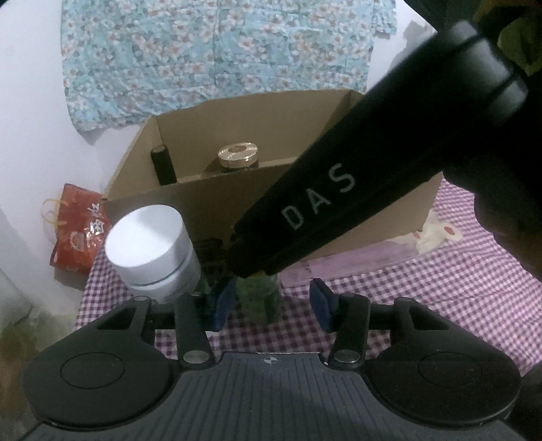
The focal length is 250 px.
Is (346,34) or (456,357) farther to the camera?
(346,34)

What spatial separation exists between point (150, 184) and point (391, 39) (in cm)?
103.4

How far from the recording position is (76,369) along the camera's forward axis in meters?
0.043

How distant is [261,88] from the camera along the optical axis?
0.822 meters

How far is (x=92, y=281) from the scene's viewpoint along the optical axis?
0.221 metres

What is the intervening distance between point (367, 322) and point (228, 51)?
35.58 inches

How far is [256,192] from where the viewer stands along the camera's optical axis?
0.167m

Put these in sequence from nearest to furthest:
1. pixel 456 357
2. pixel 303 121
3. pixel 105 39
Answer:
pixel 456 357 → pixel 303 121 → pixel 105 39

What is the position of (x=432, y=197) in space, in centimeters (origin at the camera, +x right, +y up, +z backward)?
(16.5, 2.7, -22.6)

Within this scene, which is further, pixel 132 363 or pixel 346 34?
pixel 346 34

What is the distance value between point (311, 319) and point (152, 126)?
285mm

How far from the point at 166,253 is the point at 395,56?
1.113m

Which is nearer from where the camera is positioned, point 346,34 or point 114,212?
point 114,212

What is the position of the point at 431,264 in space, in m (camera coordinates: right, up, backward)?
(0.161, -0.042, -0.220)

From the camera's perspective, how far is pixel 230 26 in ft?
2.143

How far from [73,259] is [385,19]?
4.237ft

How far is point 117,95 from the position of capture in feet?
2.386

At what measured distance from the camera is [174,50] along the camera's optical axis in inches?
26.38

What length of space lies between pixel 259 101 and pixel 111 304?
302mm

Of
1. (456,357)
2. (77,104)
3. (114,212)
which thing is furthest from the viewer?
(77,104)

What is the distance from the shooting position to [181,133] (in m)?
0.316

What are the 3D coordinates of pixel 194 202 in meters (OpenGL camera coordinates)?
(-0.051, 0.014, -0.161)

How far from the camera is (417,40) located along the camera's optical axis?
0.700 metres
